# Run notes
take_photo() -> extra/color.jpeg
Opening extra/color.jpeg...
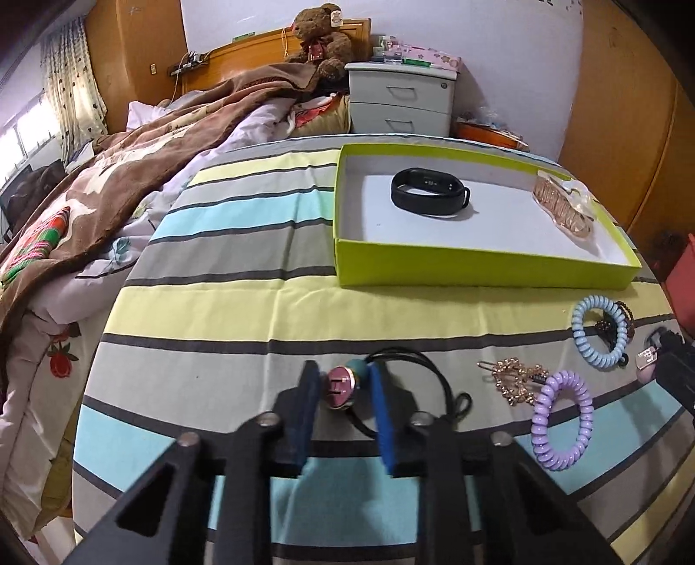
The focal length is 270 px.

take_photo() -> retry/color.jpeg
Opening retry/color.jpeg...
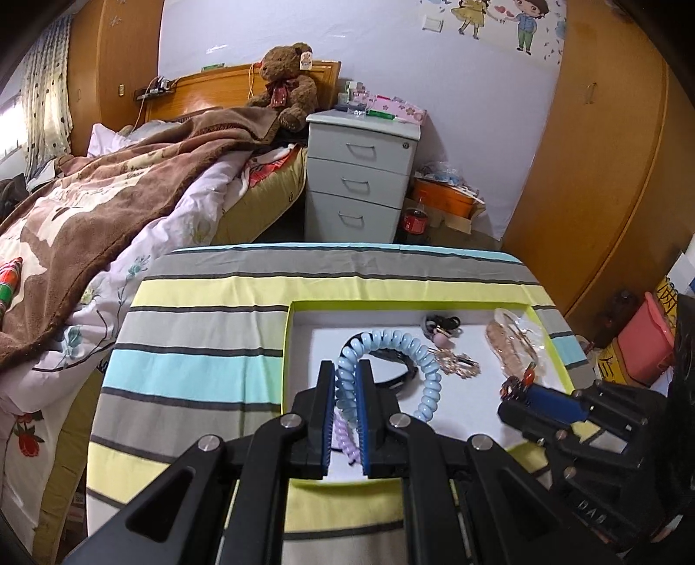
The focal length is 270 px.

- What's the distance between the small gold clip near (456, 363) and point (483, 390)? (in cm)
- approx 3.9 cm
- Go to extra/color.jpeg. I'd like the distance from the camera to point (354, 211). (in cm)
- Its depth is about 20.0 cm.
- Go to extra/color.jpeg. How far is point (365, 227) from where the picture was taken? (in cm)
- That's 18.8 cm.
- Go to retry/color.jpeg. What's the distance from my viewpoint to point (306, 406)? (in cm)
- Roughly 8.8 cm.
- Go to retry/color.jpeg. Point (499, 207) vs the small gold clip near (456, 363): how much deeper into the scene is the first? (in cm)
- 98.9 cm more distance.
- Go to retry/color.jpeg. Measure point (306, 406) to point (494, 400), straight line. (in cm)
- That's roughly 20.7 cm.
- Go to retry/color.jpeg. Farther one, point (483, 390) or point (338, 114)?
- Point (338, 114), I'd say.
